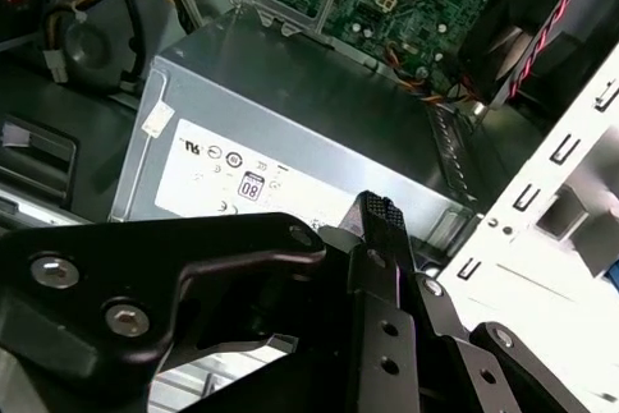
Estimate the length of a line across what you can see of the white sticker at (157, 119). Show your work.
Actual size ~ 1.4 cm
Opposite edges: (148, 133), (167, 105)
Size in the image = sqrt((167 - 148)**2 + (133 - 105)**2) = 34 px
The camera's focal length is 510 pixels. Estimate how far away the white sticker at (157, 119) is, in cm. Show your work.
Distance from the camera = focal length * actual size / size in the image = 510 * 1.4 / 34 = 21.0 cm
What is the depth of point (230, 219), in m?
0.108
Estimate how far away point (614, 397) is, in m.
0.494
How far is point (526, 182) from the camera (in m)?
0.187
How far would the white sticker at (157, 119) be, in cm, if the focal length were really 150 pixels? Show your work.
Distance from the camera = focal length * actual size / size in the image = 150 * 1.4 / 34 = 6.2 cm
